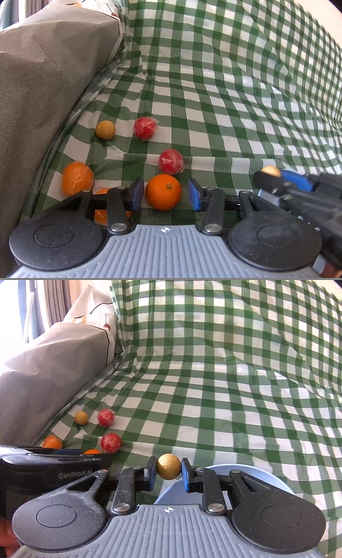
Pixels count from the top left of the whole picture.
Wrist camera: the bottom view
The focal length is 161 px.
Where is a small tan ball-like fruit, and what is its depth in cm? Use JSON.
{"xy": [169, 466], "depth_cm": 12.1}
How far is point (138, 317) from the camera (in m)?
0.435
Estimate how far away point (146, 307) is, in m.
0.417
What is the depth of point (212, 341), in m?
0.425
